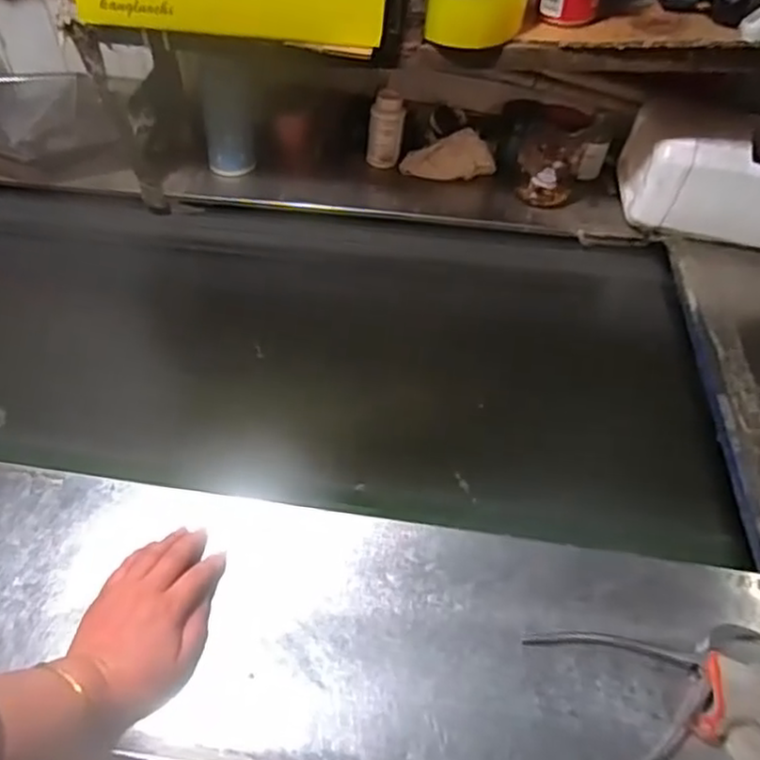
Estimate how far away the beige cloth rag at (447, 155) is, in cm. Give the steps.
Edge pixels: (399, 170), (490, 149)
Real size ≈ 13.6 cm
Apparent size = √((490 − 399)² + (170 − 149)²) = 93 px
Focal length ≈ 690 px
Depth = focal length × real size / apparent size = 690 × 13.6 / 93 = 100.9 cm
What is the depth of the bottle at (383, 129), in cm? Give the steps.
Edge pixels: (391, 88), (380, 170)
Real size ≈ 11.9 cm
Apparent size = √((391 − 380)² + (170 − 88)²) = 83 px
Depth = focal length × real size / apparent size = 690 × 11.9 / 83 = 98.9 cm
